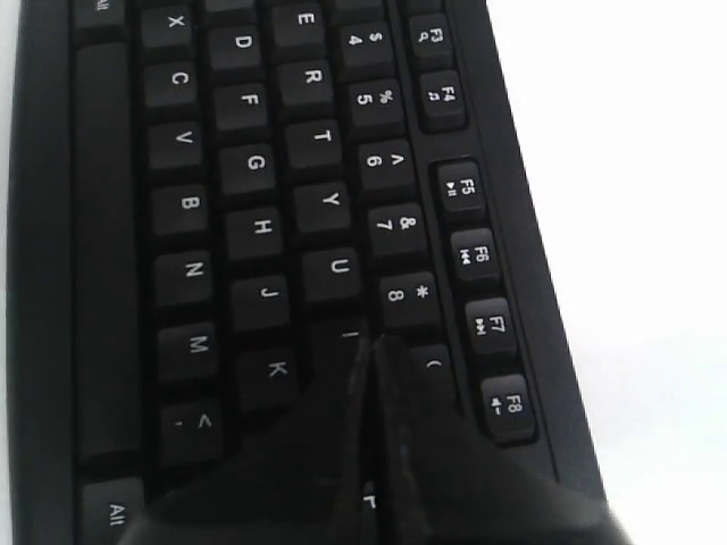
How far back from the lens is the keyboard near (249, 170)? 15.4 centimetres
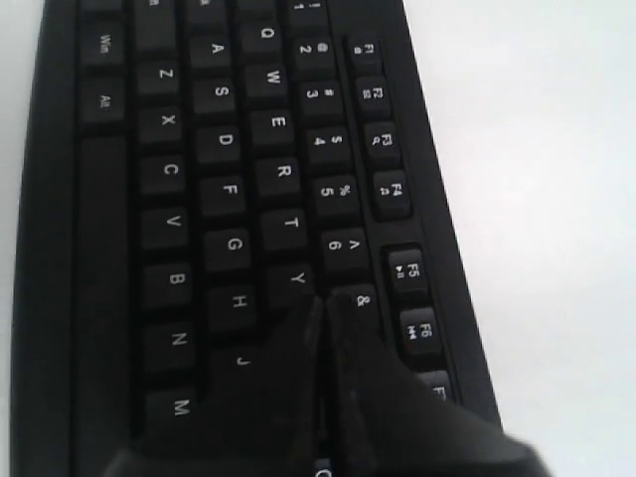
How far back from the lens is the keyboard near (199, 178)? 16.7 centimetres
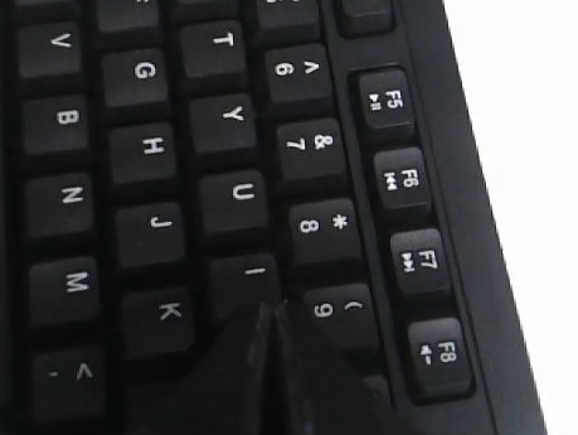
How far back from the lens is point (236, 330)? 10.1 centimetres
